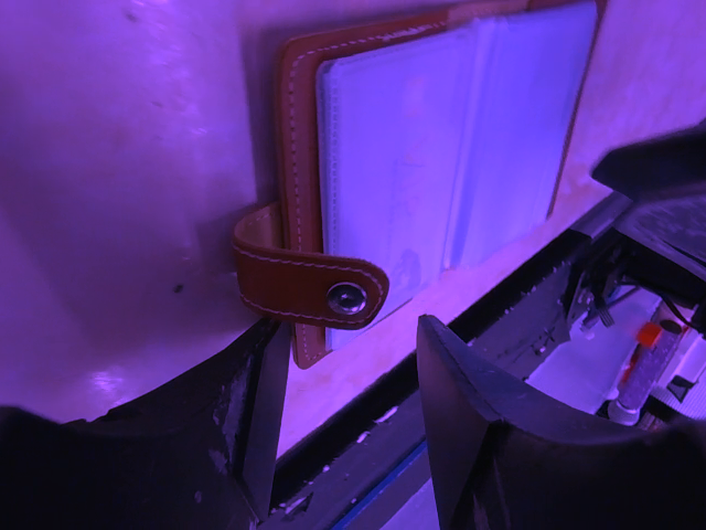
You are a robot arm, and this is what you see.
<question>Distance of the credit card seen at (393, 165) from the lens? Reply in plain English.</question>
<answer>The credit card seen at (393, 165) sits about 5.5 inches away.</answer>
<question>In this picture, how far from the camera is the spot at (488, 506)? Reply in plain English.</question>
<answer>Approximately 2.7 inches.</answer>
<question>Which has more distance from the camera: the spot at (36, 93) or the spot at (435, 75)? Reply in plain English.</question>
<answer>The spot at (435, 75) is further.</answer>
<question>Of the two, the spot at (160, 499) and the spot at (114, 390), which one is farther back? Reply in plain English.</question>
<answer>That would be the spot at (114, 390).</answer>
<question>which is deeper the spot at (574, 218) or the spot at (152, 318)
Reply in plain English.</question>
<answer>The spot at (574, 218) is further away.</answer>
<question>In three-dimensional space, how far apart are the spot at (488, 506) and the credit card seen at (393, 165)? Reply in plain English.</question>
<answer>That's roughly 3.8 inches.</answer>
